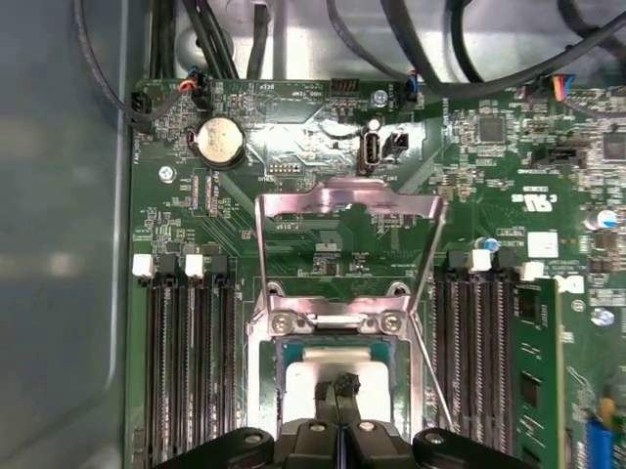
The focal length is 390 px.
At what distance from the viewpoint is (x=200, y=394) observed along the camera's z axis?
165mm

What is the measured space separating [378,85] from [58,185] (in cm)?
13.5

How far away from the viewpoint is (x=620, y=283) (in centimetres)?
17.5

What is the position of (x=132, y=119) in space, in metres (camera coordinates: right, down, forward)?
(-0.076, -0.051, 0.162)

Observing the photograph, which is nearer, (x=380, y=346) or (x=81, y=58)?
(x=81, y=58)

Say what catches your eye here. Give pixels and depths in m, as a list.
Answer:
- metal load plate (292, 200): 0.123 m
- socket (338, 320): 0.166 m
- cpu (310, 375): 0.161 m

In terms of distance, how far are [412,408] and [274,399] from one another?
6.0 centimetres

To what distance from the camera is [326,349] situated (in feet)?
0.539

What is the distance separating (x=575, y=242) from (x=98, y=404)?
0.214 meters

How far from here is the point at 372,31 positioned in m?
0.193

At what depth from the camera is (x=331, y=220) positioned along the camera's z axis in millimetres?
173

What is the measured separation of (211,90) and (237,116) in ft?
0.056

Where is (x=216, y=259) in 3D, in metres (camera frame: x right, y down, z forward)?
(-0.038, 0.008, 0.154)

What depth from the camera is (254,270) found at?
17.1cm

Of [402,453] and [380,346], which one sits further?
[380,346]

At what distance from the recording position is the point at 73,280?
13.2 cm

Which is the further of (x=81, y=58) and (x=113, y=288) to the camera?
(x=113, y=288)

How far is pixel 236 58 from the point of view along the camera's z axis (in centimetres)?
19.2
